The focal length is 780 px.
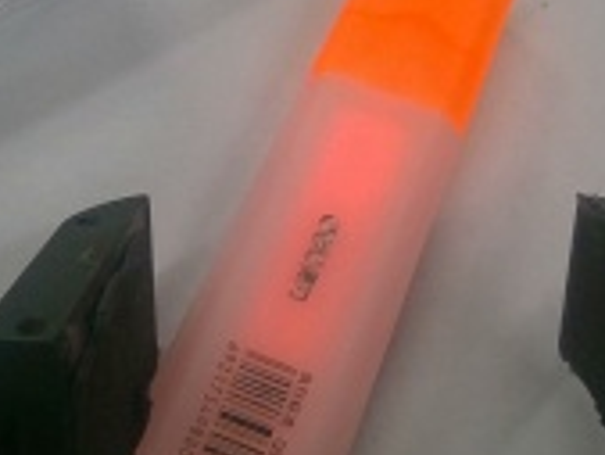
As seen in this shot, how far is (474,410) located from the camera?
10.6 centimetres

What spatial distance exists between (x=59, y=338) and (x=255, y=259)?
0.039 meters

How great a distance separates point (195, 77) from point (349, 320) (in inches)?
2.10

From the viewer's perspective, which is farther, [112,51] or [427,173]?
[112,51]

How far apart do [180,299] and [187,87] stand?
0.120 ft

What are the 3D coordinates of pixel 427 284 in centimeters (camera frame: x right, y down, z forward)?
(1.8, 0.8, 11.4)

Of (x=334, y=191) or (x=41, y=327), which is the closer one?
(x=41, y=327)

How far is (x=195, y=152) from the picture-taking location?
120 millimetres

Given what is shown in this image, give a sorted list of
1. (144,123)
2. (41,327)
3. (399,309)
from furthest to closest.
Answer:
(144,123) → (399,309) → (41,327)

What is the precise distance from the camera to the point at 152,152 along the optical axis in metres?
0.120

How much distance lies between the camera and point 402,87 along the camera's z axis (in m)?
0.110

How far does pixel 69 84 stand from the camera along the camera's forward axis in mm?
124

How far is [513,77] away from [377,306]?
56 mm

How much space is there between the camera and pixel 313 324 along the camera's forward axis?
0.094m

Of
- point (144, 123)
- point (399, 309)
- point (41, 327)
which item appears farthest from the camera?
point (144, 123)

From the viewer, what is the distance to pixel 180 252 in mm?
112

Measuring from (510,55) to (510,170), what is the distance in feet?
0.076

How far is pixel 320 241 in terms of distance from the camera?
0.099m

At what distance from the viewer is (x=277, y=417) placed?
88 mm

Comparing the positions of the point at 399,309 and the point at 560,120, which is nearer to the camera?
the point at 399,309

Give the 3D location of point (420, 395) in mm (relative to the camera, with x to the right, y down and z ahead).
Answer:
(16, 23, 106)

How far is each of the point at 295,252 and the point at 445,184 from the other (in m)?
0.026

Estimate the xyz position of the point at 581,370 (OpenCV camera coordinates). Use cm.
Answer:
(3.4, 1.8, 9.5)
